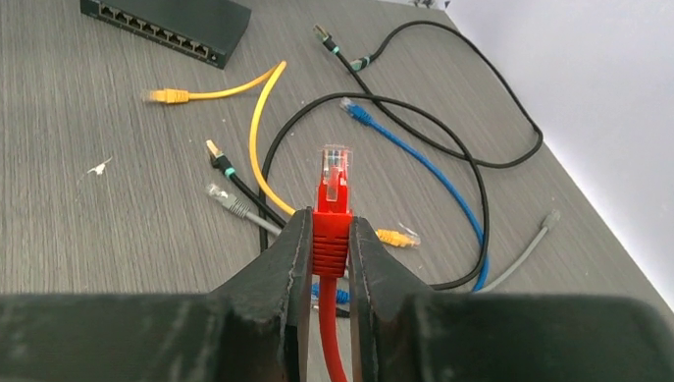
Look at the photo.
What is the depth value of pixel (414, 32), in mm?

699 millimetres or so.

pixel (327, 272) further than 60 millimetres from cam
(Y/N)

Y.

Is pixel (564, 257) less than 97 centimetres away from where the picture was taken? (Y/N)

Y.

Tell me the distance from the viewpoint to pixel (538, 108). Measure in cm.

Approximately 67.3 centimetres.

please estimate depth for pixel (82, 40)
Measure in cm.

Depth: 42.7 centimetres.

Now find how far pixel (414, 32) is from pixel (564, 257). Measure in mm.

Approximately 419 millimetres.

